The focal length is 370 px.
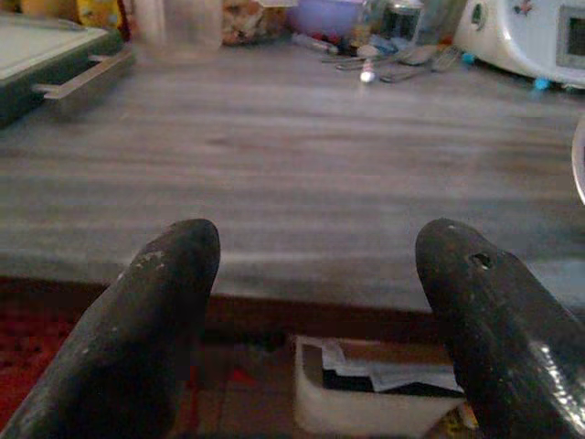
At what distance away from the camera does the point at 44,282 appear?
0.141 m

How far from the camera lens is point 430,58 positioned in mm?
532

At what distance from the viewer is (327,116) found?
0.303 m

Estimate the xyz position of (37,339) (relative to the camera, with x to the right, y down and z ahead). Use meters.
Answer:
(-0.240, 0.115, 0.348)

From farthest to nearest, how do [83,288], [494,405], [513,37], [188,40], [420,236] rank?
[513,37] → [188,40] → [83,288] → [420,236] → [494,405]

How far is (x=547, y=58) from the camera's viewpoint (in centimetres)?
45.6

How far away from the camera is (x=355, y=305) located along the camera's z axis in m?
0.144

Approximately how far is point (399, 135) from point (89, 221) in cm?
21.7

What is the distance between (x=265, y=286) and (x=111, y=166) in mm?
120

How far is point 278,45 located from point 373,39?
14.4 cm

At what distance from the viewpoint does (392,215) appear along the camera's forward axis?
19.1 centimetres

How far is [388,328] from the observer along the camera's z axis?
0.490 ft

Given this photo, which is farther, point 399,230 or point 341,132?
point 341,132

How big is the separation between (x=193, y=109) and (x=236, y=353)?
705 mm

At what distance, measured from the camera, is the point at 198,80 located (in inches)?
13.73

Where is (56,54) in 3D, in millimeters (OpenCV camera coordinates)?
(-193, -131, 303)

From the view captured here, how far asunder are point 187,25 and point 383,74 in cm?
22.3

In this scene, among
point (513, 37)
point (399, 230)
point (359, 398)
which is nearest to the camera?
point (399, 230)

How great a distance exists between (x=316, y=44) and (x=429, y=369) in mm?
522

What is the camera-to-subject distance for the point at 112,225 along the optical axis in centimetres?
16.3

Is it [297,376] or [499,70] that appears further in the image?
[297,376]

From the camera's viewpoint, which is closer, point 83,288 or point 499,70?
point 83,288

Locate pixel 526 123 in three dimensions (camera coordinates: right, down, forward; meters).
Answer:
(0.212, -0.084, 0.340)
